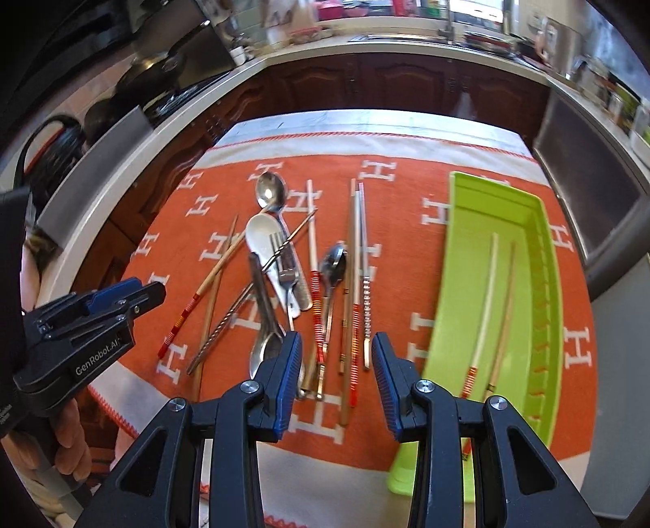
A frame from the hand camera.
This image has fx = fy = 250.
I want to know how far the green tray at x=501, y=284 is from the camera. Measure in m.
It's roughly 0.213 metres from the lens.
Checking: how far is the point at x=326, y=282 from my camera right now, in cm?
The camera is 23.7 centimetres from the point at x=326, y=282.
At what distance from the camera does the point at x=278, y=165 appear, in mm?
It's 359 millimetres away.
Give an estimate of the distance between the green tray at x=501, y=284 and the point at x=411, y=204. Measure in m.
About 0.139 metres, straight-line.
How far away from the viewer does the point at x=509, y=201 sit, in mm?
That's 228 millimetres.
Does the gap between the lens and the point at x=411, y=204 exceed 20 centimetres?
Yes
